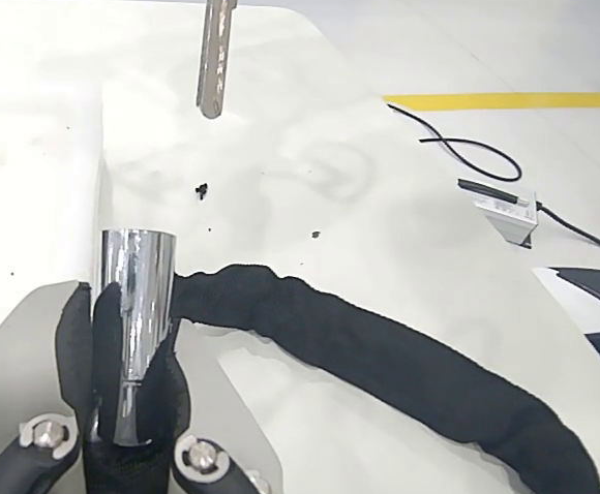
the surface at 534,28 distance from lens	280.5 cm
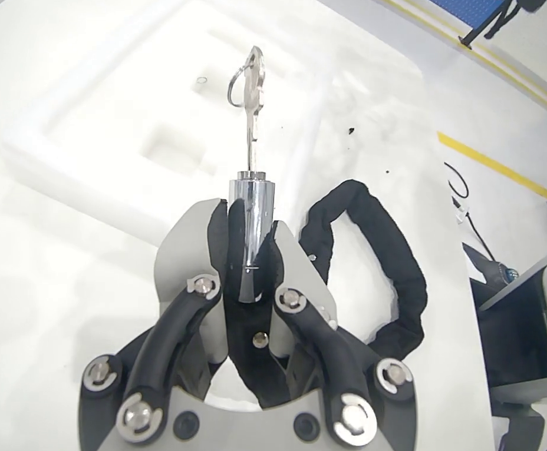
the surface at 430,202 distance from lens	40.1 cm
